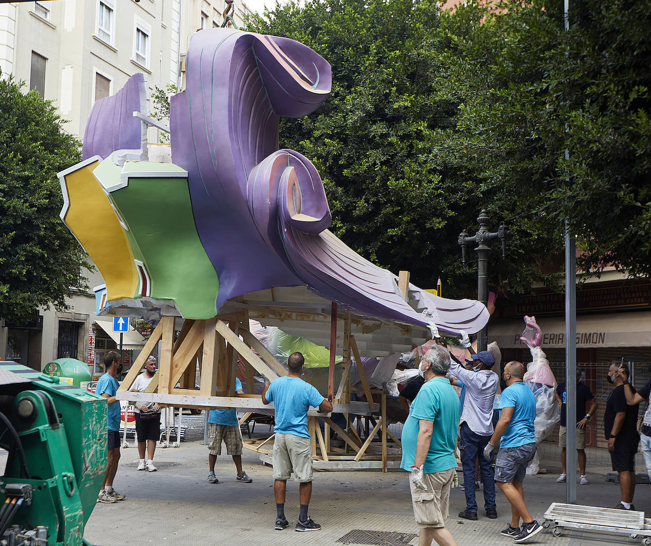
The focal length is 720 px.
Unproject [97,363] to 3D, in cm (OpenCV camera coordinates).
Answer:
(-1060, 423, 3368)

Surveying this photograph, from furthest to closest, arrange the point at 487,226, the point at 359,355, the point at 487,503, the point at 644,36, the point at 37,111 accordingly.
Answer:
the point at 37,111 > the point at 487,226 > the point at 359,355 > the point at 487,503 > the point at 644,36

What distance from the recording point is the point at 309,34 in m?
19.6

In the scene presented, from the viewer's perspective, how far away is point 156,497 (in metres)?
9.92

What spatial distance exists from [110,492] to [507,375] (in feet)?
17.7

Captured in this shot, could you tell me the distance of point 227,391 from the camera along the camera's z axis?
35.1 feet

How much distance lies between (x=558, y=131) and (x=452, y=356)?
4.66 metres

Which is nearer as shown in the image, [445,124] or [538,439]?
[538,439]

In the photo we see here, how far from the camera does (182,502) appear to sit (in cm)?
965

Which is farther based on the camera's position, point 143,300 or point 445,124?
point 445,124

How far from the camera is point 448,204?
56.4ft

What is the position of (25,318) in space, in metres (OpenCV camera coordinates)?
(-9.78, 1.49, 23.60)

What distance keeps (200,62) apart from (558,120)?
4.37 meters

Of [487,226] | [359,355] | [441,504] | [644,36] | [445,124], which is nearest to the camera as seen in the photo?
[441,504]

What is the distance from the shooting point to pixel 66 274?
76.4 ft

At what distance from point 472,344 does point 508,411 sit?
7.05 metres

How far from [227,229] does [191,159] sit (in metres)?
0.99

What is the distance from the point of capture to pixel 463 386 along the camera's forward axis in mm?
9189

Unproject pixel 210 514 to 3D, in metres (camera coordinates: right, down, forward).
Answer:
(-1.42, 2.98, 8.94)

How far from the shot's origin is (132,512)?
894cm

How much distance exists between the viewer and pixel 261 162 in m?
9.18

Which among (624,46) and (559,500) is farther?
(559,500)

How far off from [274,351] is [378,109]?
6557 millimetres
